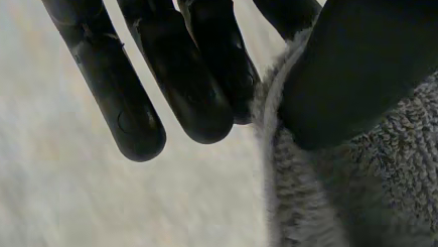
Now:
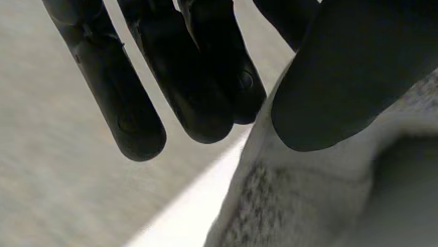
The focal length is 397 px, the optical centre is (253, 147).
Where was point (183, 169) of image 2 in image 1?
out of view
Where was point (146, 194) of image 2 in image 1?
out of view
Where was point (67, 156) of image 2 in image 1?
out of view
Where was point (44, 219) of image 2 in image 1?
out of view
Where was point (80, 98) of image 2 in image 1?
[146, 240]
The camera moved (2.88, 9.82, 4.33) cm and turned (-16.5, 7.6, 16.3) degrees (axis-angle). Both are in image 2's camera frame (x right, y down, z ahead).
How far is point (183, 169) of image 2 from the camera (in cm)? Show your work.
In image 1: out of view, so can't triangulate
Depth ≈ 65.6 cm
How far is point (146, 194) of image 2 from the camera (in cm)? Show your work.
In image 1: out of view, so can't triangulate
Depth ≈ 64.4 cm
